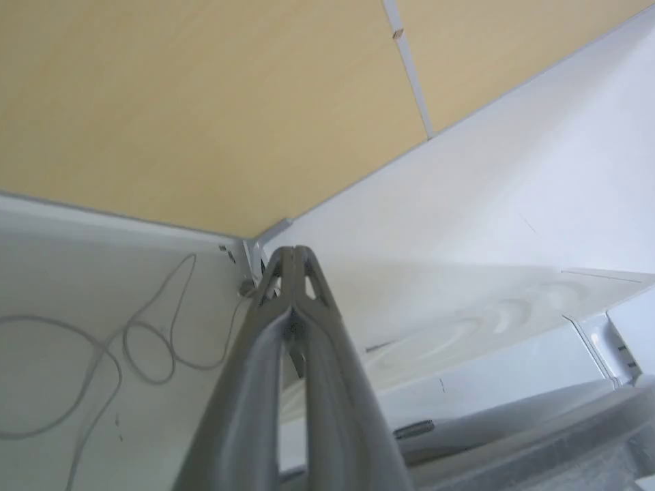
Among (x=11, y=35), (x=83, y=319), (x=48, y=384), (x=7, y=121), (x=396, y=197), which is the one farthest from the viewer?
(x=396, y=197)

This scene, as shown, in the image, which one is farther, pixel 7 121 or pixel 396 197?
pixel 396 197

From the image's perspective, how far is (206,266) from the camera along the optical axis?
100.9 centimetres

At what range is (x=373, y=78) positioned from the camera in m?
0.659

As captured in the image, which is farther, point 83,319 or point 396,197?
point 396,197

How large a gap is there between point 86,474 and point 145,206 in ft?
1.710

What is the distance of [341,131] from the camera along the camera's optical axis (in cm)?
76.4

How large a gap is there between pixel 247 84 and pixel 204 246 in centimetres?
62.2

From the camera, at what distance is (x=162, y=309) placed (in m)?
0.795

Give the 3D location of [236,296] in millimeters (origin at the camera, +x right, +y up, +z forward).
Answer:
(-295, -165, 1058)

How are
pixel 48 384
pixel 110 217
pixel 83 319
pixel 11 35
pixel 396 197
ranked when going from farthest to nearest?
pixel 396 197 > pixel 110 217 > pixel 83 319 > pixel 48 384 > pixel 11 35

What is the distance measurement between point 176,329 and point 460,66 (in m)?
0.900

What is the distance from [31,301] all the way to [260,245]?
0.662 m

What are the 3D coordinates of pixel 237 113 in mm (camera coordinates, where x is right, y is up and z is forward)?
(-167, 244, 600)

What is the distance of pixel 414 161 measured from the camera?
3.556 feet

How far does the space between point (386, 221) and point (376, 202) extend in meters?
0.074

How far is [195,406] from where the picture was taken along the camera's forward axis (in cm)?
74.3

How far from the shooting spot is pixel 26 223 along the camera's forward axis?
0.604 meters

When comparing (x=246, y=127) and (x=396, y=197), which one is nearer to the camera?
(x=246, y=127)

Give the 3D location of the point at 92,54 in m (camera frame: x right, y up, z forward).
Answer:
(-0.315, 0.256, 0.406)

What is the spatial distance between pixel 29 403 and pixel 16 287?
20.4 centimetres

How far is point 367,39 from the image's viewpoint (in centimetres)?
57.7

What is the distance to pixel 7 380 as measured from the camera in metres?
0.472
